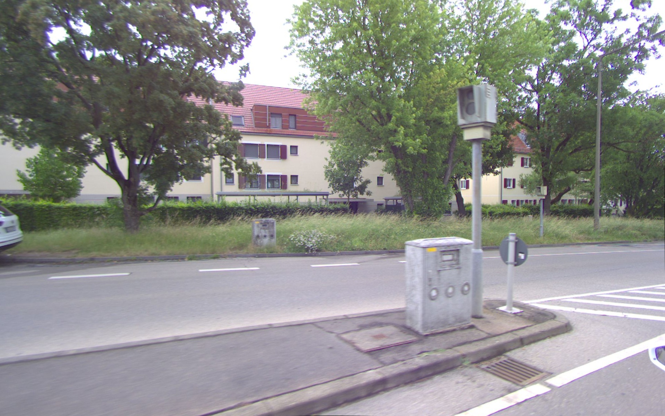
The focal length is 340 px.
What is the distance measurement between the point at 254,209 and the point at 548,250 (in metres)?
16.0

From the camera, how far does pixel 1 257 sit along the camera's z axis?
365 inches

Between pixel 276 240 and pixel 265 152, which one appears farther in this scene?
pixel 265 152

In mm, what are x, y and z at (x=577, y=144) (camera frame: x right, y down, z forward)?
(18783, -4938, 26442)

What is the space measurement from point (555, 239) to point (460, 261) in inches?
683

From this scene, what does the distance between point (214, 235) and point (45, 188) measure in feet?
56.9

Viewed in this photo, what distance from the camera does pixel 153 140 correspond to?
1387 centimetres

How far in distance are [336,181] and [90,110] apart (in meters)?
19.5

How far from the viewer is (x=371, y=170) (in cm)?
3668

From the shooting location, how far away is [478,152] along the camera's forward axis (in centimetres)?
437

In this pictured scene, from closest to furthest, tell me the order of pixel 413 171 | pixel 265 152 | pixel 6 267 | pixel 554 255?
pixel 6 267, pixel 554 255, pixel 413 171, pixel 265 152

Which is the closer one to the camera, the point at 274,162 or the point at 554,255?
the point at 554,255

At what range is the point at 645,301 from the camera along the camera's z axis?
6.08 meters

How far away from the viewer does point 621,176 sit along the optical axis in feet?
109

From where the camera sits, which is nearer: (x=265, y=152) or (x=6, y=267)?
(x=6, y=267)

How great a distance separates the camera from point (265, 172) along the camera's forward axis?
32660 millimetres

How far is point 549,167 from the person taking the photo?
27.1 meters

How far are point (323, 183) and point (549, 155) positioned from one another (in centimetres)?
1990

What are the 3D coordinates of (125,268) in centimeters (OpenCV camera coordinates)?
(-527, 139, 856)

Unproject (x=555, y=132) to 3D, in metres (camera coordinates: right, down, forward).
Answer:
(16.61, -5.64, 25.70)

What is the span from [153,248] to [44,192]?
51.3ft

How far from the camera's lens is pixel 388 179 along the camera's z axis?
37503 mm

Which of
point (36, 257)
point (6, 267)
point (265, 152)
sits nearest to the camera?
point (6, 267)
